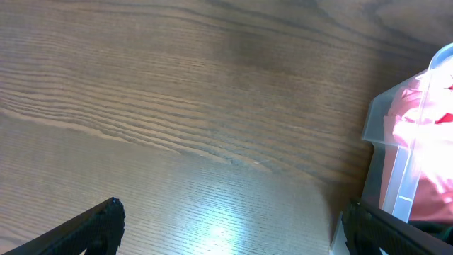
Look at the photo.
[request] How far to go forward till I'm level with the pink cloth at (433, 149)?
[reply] Only counting the approach direction, the pink cloth is forward of the fingertip plane by 11.5 cm.
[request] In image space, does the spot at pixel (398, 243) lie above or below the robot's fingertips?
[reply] The spot at pixel (398, 243) appears below the robot's fingertips in the picture.
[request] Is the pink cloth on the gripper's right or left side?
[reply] Relative to the end effector, the pink cloth falls on the right.
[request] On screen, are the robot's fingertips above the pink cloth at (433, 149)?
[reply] No.
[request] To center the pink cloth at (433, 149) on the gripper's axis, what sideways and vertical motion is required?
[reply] The sideways and vertical offset from the gripper's axis to the pink cloth at (433, 149) is 19.7 cm right and 4.1 cm down.
